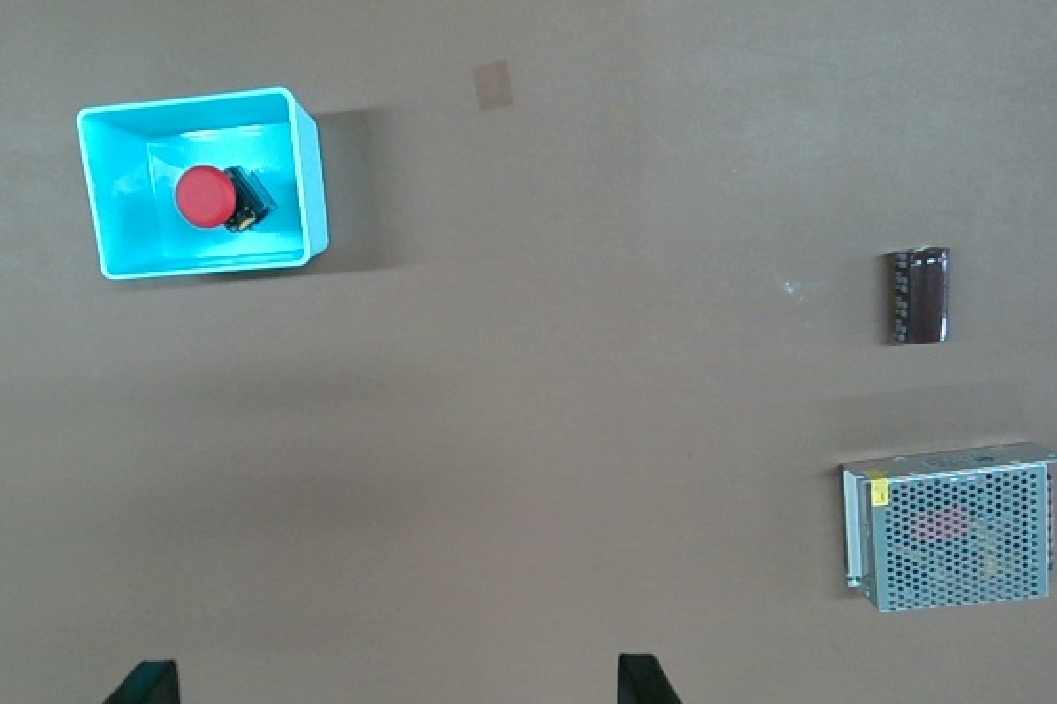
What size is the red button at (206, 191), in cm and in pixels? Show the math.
Physical span ~ 3.6 cm
Edges: (206, 167), (206, 226)
Span in the image = 226 - 167 = 59 px
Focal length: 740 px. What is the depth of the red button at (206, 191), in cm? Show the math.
Depth = focal length * physical span / span in the image = 740 * 3.6 / 59 = 45.2 cm
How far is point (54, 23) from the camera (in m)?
0.523
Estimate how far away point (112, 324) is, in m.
0.567
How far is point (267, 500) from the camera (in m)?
0.585
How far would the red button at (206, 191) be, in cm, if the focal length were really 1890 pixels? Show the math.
Depth = focal length * physical span / span in the image = 1890 * 3.6 / 59 = 115.3 cm
